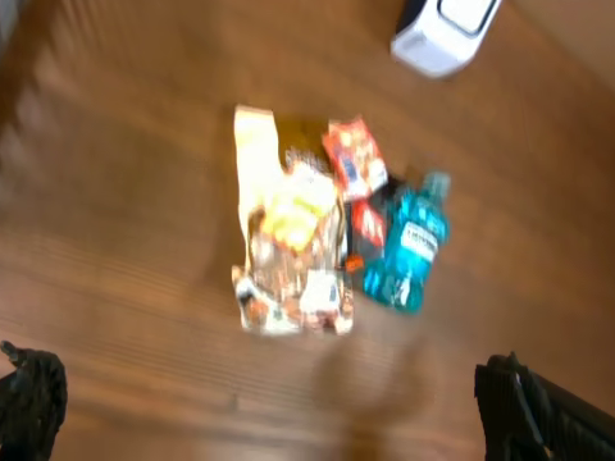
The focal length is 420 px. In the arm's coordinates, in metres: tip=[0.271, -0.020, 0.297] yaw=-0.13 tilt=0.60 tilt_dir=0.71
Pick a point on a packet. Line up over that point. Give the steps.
Packet: pixel (294, 293)
Spot straight below the gripper: (130, 260)
Error right in the image ≈ 0.157 m
Error up in the image ≈ -0.036 m
Image right, in the arm's axes = (cos(yaw), sin(yaw)) = (cos(-0.13), sin(-0.13)) = (0.992, -0.130)
Image up, in the arm's axes = (-sin(yaw), cos(yaw)) = (0.130, 0.992)
Move = error right · image right + error up · image up = 0.157 · (0.992, -0.130) + (-0.036) · (0.130, 0.992) = (0.151, -0.056) m
Target = tip + move = (0.271, -0.020) + (0.151, -0.056) = (0.422, -0.076) m
Distance to move = √(0.151² + (-0.056)²) = 0.161 m
Already lined up (within 0.02 m)? 0.161 ≥ 0.02, so no
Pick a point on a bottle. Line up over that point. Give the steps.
Bottle: pixel (396, 274)
Spot straight below the gripper: (130, 260)
Error right in the image ≈ 0.286 m
Error up in the image ≈ -0.021 m
Image right, in the arm's axes = (cos(yaw), sin(yaw)) = (cos(-0.13), sin(-0.13)) = (0.992, -0.130)
Image up, in the arm's axes = (-sin(yaw), cos(yaw)) = (0.130, 0.992)
Move = error right · image right + error up · image up = 0.286 · (0.992, -0.130) + (-0.021) · (0.130, 0.992) = (0.281, -0.058) m
Target = tip + move = (0.271, -0.020) + (0.281, -0.058) = (0.552, -0.078) m
Distance to move = √(0.281² + (-0.058)²) = 0.287 m
Already lined up (within 0.02 m)? 0.287 ≥ 0.02, so no
